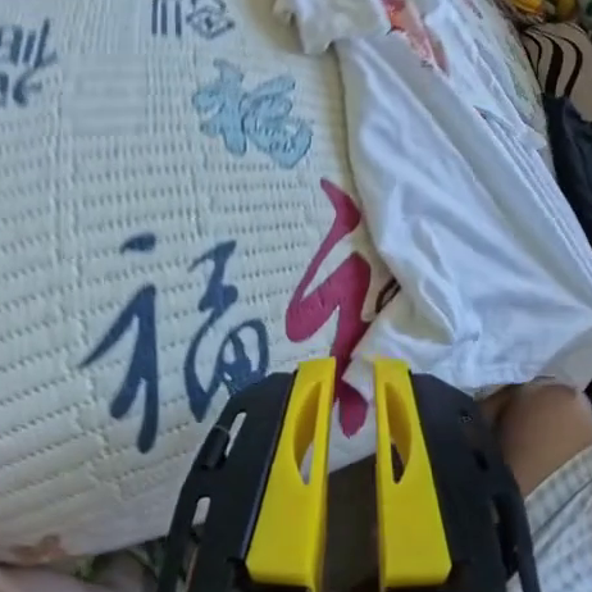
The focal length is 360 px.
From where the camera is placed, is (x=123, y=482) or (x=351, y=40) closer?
(x=123, y=482)

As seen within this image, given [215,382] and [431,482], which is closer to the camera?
[431,482]

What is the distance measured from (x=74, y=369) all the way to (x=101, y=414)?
0.082ft

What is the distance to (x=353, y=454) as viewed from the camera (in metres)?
0.239

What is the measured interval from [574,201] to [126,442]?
2.417 ft

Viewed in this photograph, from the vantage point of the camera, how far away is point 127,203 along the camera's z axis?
186 millimetres

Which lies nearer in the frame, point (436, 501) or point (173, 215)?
point (436, 501)

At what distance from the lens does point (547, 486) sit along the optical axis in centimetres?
32.9

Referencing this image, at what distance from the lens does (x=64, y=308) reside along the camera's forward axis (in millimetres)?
160

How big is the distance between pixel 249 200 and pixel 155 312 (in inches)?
3.53

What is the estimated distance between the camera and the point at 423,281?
254mm

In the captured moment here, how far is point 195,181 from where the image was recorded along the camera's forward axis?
0.209 metres

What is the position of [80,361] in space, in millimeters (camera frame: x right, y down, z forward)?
(-106, 28, 159)

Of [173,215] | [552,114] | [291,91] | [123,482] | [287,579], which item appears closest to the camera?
[287,579]

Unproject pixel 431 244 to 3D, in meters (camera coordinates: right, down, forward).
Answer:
(0.105, -0.043, 0.273)

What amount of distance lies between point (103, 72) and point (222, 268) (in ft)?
0.485

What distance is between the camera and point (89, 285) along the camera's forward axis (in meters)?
0.169

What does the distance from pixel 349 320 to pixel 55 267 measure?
182mm

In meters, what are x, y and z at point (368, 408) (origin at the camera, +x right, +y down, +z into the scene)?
(0.051, 0.079, 0.245)

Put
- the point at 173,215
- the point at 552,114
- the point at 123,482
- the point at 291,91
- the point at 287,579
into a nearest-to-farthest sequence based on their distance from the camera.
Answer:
the point at 287,579 → the point at 123,482 → the point at 173,215 → the point at 291,91 → the point at 552,114

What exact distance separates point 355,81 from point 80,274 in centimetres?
26.1

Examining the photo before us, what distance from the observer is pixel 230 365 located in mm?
197

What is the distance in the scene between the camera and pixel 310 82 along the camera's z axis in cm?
27.3
